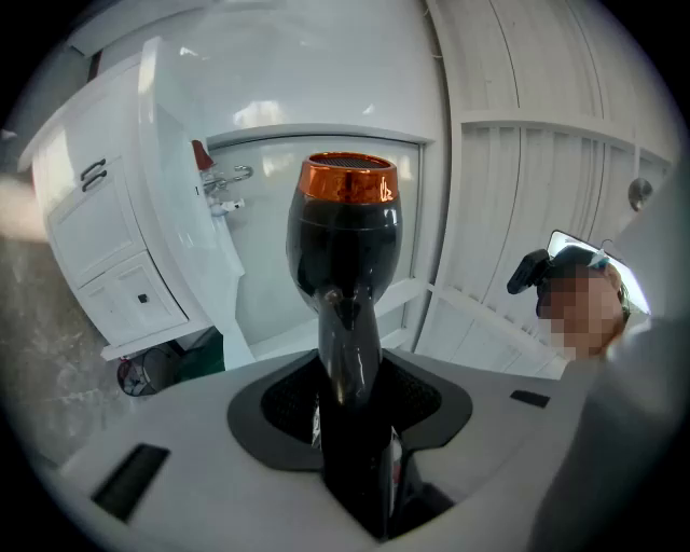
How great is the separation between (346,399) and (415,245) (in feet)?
6.81

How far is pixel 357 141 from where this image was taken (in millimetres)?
1049

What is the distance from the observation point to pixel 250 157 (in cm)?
77.7

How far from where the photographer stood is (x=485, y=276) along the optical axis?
5.028ft

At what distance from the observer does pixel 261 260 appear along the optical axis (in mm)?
1099

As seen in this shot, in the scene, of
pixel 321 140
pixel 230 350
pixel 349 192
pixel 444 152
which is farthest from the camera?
pixel 444 152

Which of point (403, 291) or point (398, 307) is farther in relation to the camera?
point (398, 307)

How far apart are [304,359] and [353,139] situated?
4.617 feet

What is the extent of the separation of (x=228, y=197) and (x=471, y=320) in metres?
2.84

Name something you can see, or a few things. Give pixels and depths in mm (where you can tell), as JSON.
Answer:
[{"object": "handle", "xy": [352, 368], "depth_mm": 84}, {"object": "cabinet", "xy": [118, 228]}]

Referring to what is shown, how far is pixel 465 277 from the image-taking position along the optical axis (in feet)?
5.83

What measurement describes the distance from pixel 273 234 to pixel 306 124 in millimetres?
735

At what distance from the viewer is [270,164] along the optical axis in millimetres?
854

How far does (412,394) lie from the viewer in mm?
71

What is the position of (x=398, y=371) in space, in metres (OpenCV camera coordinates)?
(0.029, 0.057, 0.082)

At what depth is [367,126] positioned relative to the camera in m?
0.88

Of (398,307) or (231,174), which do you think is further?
(398,307)

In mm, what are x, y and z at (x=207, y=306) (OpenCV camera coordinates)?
(-477, 120, 451)
